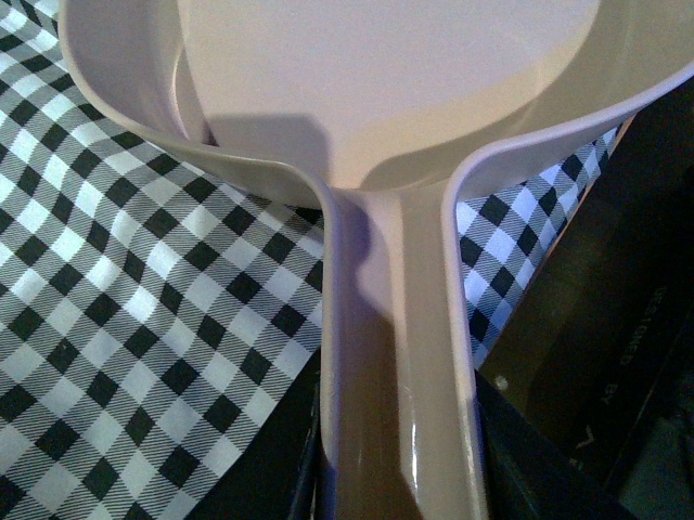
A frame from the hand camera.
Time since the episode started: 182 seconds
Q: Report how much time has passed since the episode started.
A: 182 seconds
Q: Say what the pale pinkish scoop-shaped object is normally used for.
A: Collecting swept-up dust and dirt
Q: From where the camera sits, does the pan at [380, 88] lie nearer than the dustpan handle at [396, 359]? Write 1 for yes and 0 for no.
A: 0
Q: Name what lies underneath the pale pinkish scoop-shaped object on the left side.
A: A black and white checkered cloth
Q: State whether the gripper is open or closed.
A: Closed around the handle
